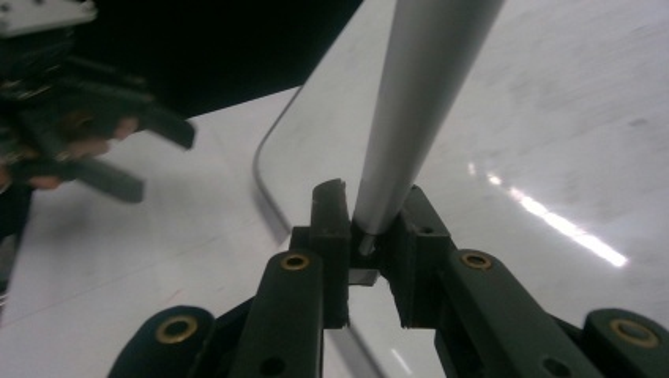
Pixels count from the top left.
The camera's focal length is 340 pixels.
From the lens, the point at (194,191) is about 34.7 cm away.
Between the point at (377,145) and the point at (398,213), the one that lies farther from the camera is the point at (398,213).
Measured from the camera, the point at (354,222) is 9.2 cm away.
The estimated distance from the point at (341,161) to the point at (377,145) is 17.8 cm.
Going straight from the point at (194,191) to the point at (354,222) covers 29.4 cm.
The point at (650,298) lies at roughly 11.7 cm from the camera.
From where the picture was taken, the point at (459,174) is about 17.9 cm away.
